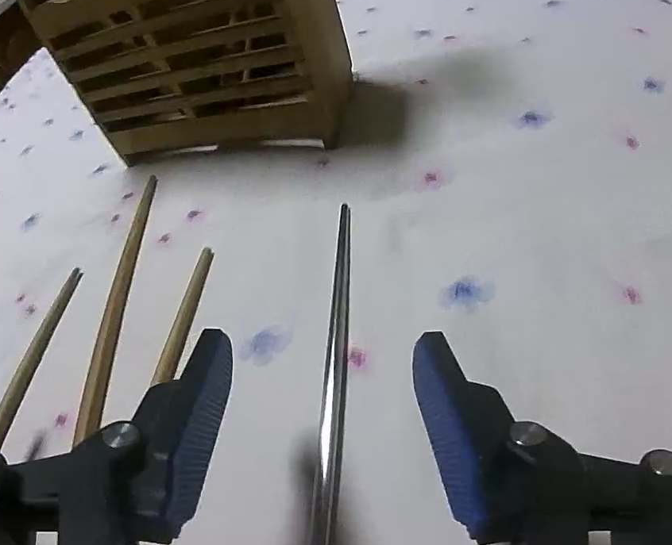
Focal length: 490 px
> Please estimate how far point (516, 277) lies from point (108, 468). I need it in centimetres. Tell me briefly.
Around 14.2 cm.
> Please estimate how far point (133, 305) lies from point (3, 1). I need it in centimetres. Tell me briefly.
Around 143.0 cm.
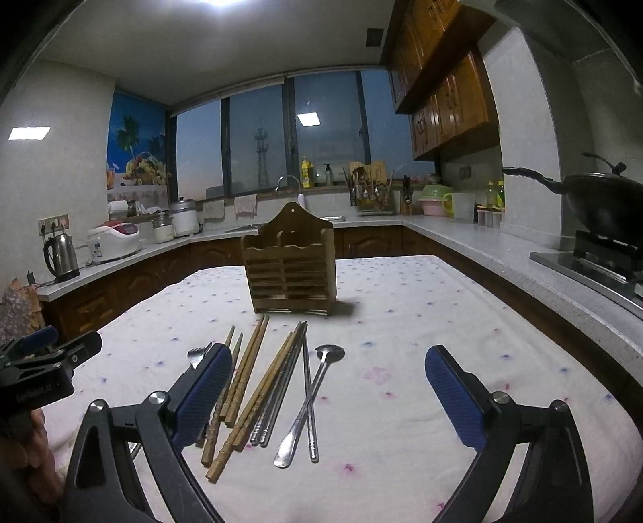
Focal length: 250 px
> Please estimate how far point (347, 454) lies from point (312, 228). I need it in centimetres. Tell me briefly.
Around 35.6 cm.
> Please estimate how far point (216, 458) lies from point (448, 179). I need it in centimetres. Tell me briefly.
Around 219.9 cm.
